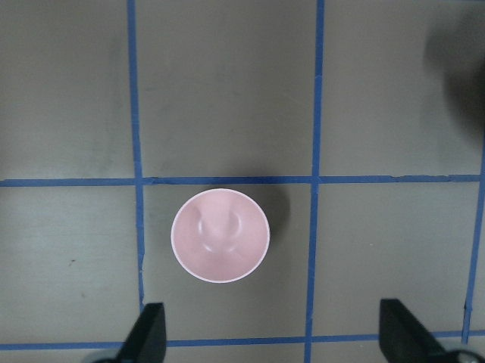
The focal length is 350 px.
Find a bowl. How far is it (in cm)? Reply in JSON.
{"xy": [220, 227], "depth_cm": 47.8}
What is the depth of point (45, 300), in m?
0.487
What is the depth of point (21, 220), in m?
0.466
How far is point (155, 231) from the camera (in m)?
0.479
